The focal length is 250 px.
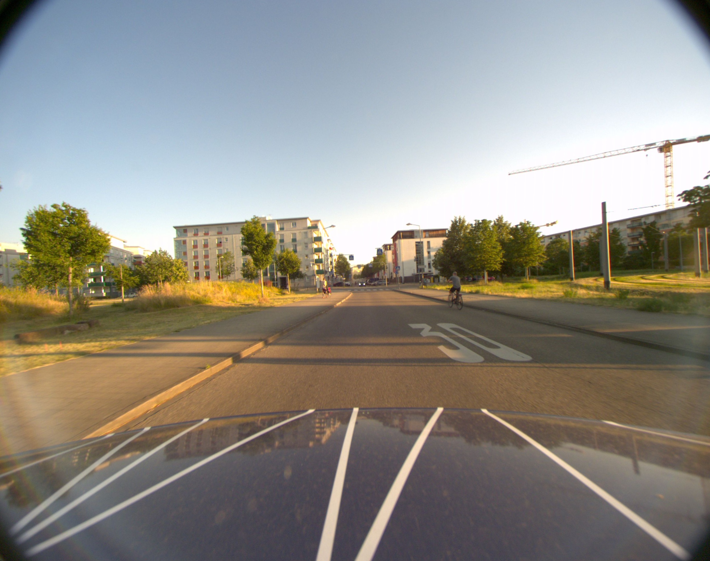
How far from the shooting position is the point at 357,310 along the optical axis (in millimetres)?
13542

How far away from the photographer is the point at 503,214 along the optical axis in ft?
141

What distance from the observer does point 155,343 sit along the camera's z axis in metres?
6.73

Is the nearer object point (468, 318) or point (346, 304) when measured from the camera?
point (468, 318)

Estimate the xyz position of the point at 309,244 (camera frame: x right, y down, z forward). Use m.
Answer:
(-12.05, -10.06, 64.40)

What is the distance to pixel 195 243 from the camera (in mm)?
65890

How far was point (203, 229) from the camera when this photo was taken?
66.2m

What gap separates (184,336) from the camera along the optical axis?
7531 millimetres

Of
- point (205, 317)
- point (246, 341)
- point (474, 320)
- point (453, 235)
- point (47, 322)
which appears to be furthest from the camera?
point (453, 235)

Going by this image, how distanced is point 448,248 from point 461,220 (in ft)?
15.9

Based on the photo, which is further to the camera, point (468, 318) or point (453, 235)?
point (453, 235)

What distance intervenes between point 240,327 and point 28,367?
15.3ft

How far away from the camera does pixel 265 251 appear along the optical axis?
52.0 ft

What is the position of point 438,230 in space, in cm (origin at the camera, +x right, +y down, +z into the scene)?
(2328, -1503, 7070)

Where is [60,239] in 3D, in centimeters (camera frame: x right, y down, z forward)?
(-1510, -225, 1274)

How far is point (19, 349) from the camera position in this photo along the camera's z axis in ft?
21.8

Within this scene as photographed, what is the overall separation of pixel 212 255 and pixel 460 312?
69442 millimetres

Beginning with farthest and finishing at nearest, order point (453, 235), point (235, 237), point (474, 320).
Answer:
point (235, 237) > point (453, 235) > point (474, 320)

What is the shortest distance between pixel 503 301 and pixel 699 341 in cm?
871

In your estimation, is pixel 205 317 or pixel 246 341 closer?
pixel 246 341

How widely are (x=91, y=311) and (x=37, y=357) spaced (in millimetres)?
18643

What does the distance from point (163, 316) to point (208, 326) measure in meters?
5.40

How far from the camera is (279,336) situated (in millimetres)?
7149
